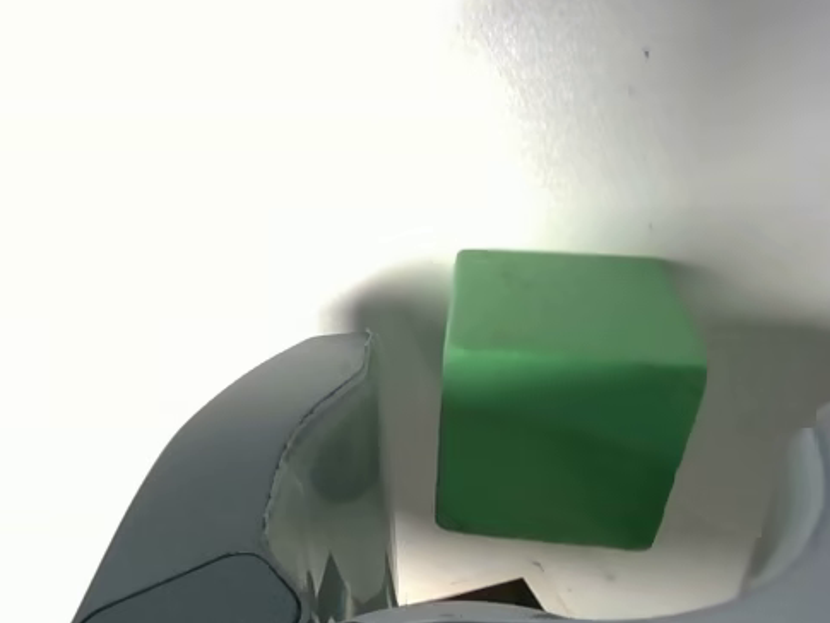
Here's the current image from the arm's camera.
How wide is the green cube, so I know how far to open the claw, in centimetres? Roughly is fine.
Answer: Probably around 4 centimeters.
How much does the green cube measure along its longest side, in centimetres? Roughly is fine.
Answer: I make the green cube about 5 centimeters.
